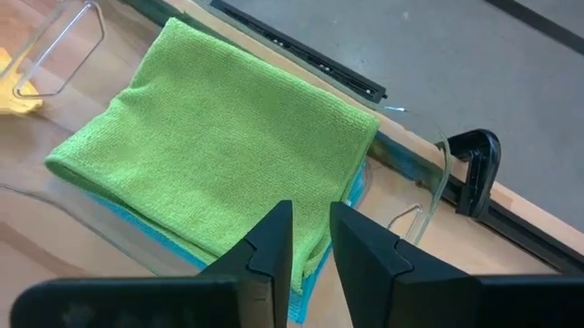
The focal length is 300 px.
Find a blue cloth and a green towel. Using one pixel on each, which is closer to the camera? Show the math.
Blue cloth: pixel (298, 302), depth ≈ 20.4 cm
Green towel: pixel (222, 139), depth ≈ 23.1 cm
Depths: 20.4 < 23.1
Answer: blue cloth
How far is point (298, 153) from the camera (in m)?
0.228
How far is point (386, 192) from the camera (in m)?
0.276
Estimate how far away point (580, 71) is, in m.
1.231
